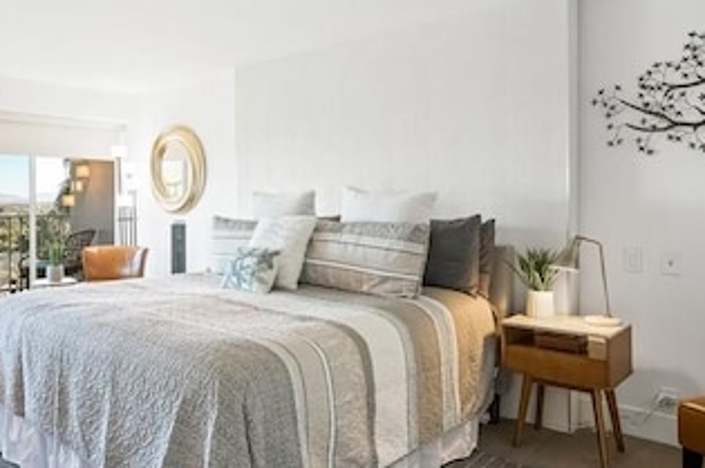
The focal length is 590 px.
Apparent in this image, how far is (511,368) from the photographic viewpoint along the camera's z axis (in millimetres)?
3001

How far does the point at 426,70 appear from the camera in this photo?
3.69m

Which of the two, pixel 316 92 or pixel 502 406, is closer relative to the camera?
pixel 502 406

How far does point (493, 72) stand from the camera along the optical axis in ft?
11.3

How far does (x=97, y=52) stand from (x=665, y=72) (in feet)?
12.0

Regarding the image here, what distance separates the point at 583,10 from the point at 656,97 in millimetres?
611

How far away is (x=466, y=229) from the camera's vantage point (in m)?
3.17

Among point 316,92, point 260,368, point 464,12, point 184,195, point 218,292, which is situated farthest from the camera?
point 184,195

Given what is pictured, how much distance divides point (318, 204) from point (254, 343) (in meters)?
2.28

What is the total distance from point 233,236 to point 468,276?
4.49 ft

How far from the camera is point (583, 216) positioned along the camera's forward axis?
3374mm

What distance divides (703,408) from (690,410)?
5 cm

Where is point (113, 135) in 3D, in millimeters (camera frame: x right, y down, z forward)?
(-2536, -1040, 5818)

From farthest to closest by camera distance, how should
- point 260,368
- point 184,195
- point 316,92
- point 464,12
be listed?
1. point 184,195
2. point 316,92
3. point 464,12
4. point 260,368

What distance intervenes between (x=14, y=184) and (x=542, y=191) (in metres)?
4.70

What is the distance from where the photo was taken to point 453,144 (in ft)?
11.9

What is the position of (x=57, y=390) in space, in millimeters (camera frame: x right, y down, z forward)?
(-1163, 610, 2194)

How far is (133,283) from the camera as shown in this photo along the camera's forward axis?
3.19 m

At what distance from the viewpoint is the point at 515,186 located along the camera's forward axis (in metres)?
3.42

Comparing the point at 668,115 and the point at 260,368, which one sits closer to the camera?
the point at 260,368

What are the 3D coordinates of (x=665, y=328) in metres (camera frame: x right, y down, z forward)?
(1.52, 0.45, 3.21)

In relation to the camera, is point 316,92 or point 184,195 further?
point 184,195

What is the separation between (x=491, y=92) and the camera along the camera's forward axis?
11.4 feet
